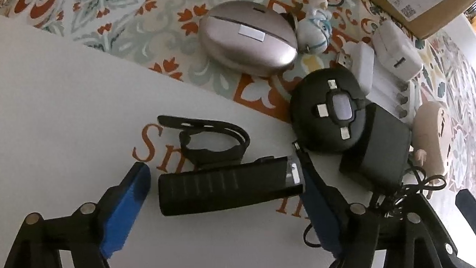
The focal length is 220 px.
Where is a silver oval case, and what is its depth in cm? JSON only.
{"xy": [247, 40], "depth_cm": 11.8}
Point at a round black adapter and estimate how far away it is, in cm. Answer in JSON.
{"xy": [330, 111], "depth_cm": 11.3}
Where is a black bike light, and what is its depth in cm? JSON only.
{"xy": [228, 186], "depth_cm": 9.5}
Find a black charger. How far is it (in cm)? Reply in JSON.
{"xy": [378, 146], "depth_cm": 11.0}
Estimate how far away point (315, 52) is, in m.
0.14
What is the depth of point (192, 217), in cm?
11.5
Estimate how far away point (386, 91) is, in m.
0.15
